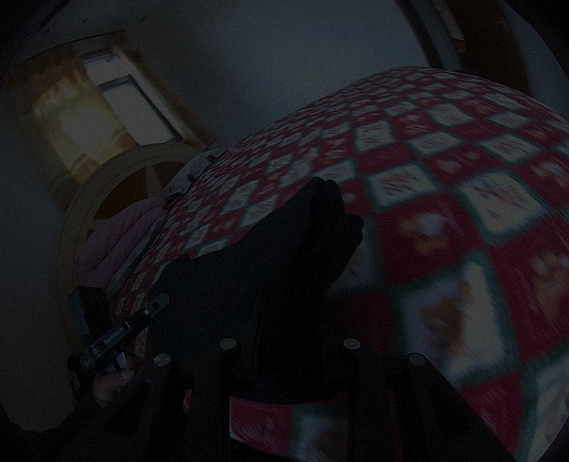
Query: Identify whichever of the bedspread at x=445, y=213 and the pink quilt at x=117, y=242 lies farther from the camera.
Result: The pink quilt.
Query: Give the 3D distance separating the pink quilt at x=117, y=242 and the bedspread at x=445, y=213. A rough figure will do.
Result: 102 centimeters.
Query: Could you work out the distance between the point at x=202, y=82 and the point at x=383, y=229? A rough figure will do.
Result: 261 centimeters.
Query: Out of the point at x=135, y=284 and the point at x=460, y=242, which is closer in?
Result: The point at x=460, y=242.
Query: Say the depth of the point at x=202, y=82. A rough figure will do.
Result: 181 centimeters.
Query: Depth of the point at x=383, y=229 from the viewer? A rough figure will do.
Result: 21 centimeters.
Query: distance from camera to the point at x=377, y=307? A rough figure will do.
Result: 16 centimeters.
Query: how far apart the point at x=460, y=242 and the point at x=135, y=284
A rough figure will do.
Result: 80 centimeters.
